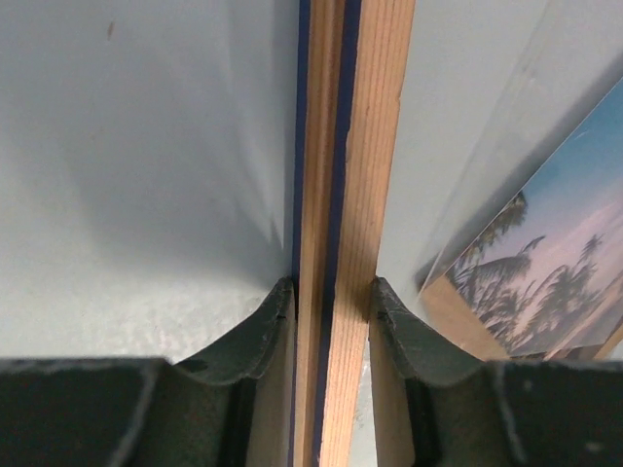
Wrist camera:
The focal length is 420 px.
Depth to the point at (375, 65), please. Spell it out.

four inches

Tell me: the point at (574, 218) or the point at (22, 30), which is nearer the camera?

the point at (22, 30)

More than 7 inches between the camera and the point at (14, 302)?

no

